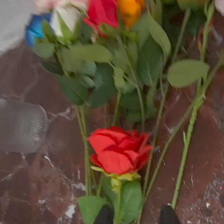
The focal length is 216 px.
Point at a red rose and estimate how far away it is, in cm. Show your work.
Pixel: (120, 151)
Edge pixels: (94, 154), (150, 145)
Apparent span = √((150 − 94)² + (154 − 145)²) = 57 px
True span ≈ 6.9 cm
Distance from the camera = focal length × true span / apparent span = 216 × 6.9 / 57 = 26.1 cm
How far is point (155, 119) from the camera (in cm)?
30.4
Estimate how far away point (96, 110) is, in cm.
35.8
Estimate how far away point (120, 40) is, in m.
0.310
